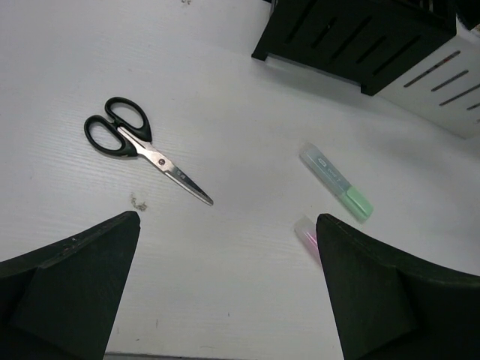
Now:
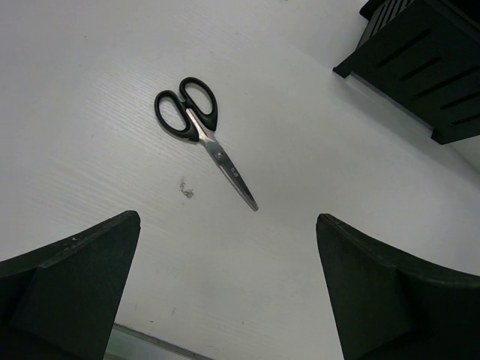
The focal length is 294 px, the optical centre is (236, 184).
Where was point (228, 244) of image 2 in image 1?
[193, 244]
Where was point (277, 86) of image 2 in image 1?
[201, 84]
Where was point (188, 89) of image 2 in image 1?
[114, 109]
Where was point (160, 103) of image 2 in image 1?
[91, 130]
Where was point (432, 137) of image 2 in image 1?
[362, 92]
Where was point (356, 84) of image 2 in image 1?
[276, 63]
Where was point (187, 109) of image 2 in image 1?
[118, 128]
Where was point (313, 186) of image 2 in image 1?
[262, 167]
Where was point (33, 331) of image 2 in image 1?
on the gripper
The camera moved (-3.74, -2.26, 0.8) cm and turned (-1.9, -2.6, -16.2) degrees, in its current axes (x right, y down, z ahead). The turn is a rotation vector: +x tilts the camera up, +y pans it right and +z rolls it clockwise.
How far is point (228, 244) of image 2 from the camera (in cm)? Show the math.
Same point in image 1: (193, 244)
Lens distortion: small
Corrected for the turn = (193, 244) rotated by (1.9, 2.6, 16.2) degrees = (193, 221)
Shift in x = 193 - 228 = -35 px
Pixels from centre = 193 - 236 = -43 px
Depth = (focal length × move right - pixels from centre × move ahead) / shift = (294 × (-3.74) - (-43) × 0.8) / (-35) = (-1099.56 - (-34.4)) / (-35) = -1065.16 / (-35) = 30.4 cm
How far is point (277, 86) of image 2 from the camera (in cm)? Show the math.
Same point in image 1: (201, 84)
Lens distortion: small
Corrected for the turn = (201, 84) rotated by (1.9, 2.6, 16.2) degrees = (245, 69)
Shift in x = 245 - 277 = -32 px
Pixels from centre = 245 - 236 = 9 px
Depth = (focal length × move right - pixels from centre × move ahead) / shift = (294 × (-3.74) - 9 × 0.8) / (-32) = (-1099.56 - 7.2) / (-32) = -1106.76 / (-32) = 34.6 cm
